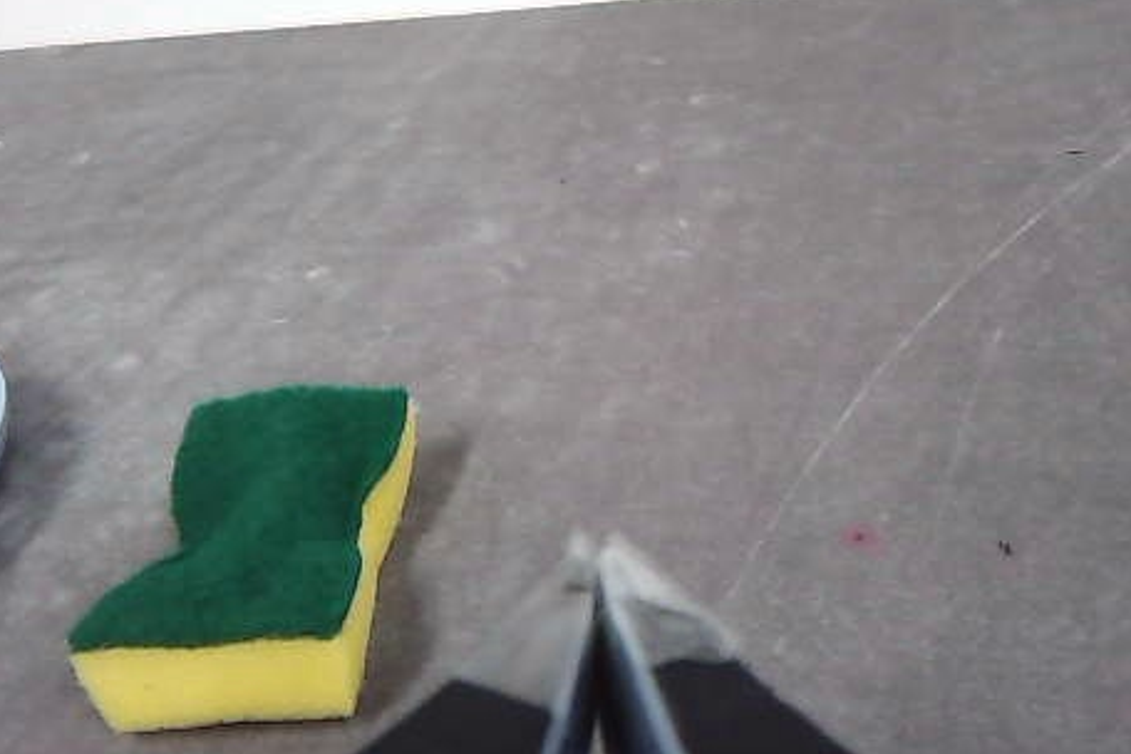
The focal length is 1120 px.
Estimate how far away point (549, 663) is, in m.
0.10
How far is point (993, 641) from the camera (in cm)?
26.8
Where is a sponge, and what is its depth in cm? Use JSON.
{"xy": [246, 628], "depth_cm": 26.1}
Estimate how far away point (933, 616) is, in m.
0.28
